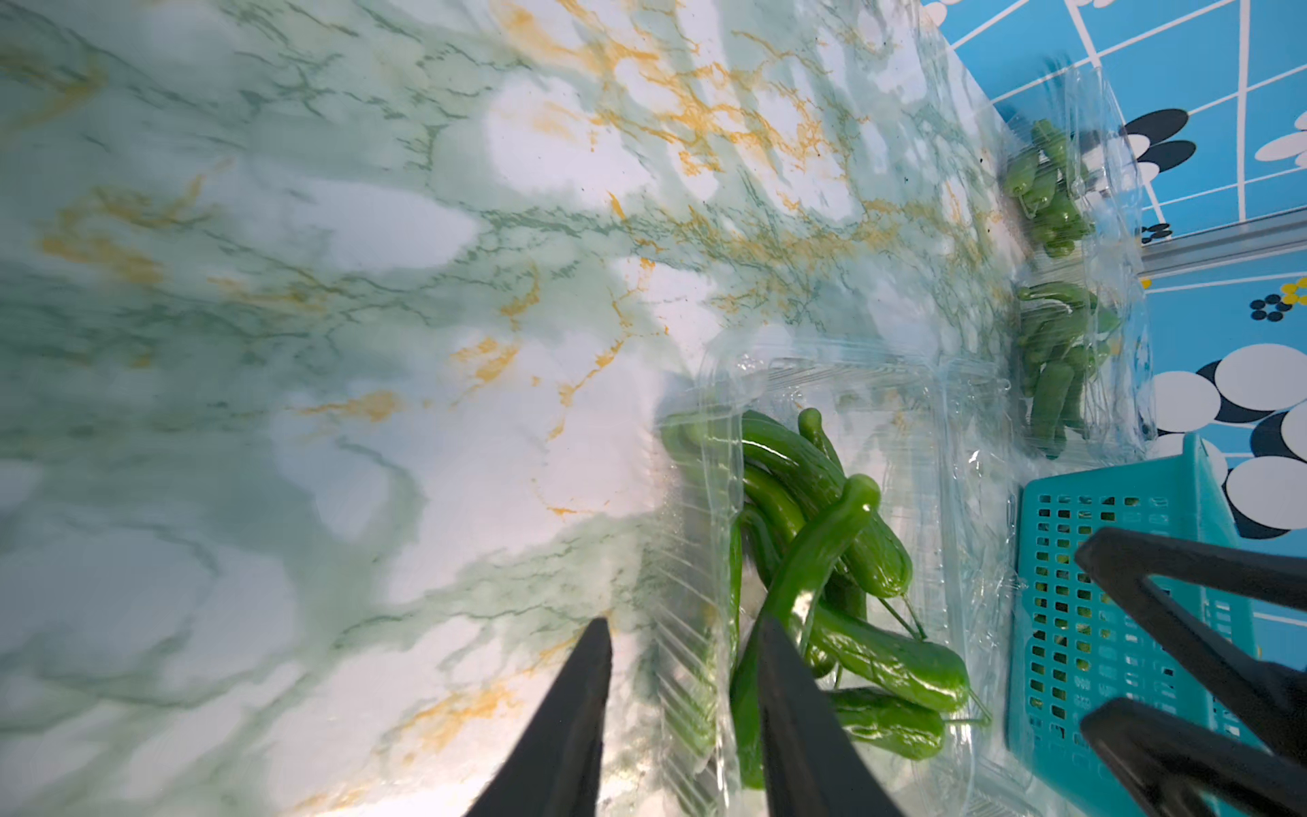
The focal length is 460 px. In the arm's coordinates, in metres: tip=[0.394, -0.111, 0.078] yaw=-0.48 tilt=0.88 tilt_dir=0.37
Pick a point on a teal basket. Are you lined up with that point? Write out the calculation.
Teal basket: at (1086, 659)
Spot straight below the gripper: (546, 577)
Error right in the image ≈ 0.364 m
Error up in the image ≈ -0.096 m
Image right, in the arm's axes = (cos(yaw), sin(yaw)) = (cos(-0.48), sin(-0.48)) = (0.887, -0.462)
Image up, in the arm's axes = (-sin(yaw), cos(yaw)) = (0.462, 0.887)
Move = error right · image right + error up · image up = 0.364 · (0.887, -0.462) + (-0.096) · (0.462, 0.887) = (0.279, -0.253) m
Target = tip + move = (0.394, -0.111) + (0.279, -0.253) = (0.673, -0.364) m
Distance to move = √(0.279² + (-0.253)²) = 0.377 m
Lined up (within 0.02 m)? 0.377 ≥ 0.02, so no
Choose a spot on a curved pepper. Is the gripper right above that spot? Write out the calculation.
Curved pepper: at (919, 670)
Spot straight below the gripper: (546, 577)
Error right in the image ≈ 0.116 m
Error up in the image ≈ -0.037 m
Image right, in the arm's axes = (cos(yaw), sin(yaw)) = (cos(-0.48), sin(-0.48)) = (0.887, -0.462)
Image up, in the arm's axes = (-sin(yaw), cos(yaw)) = (0.462, 0.887)
Move = error right · image right + error up · image up = 0.116 · (0.887, -0.462) + (-0.037) · (0.462, 0.887) = (0.086, -0.086) m
Target = tip + move = (0.394, -0.111) + (0.086, -0.086) = (0.480, -0.197) m
Distance to move = √(0.086² + (-0.086)²) = 0.122 m
Lined up (within 0.02 m)? 0.122 ≥ 0.02, so no
